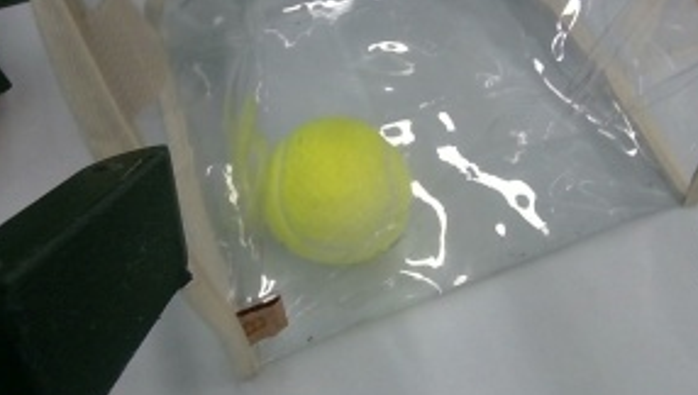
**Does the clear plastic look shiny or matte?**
Shiny, with bright reflections

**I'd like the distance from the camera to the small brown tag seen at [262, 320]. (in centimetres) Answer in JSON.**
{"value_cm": 21}

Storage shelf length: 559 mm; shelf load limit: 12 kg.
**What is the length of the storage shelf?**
The storage shelf is 559 mm long.

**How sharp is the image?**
Slightly soft and grainy

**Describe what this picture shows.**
A yellow-green tennis ball lies in a clear plastic bag with beige fabric edges on a white surface, with a dark green object at the left.

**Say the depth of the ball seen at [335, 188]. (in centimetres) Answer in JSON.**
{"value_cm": 22}

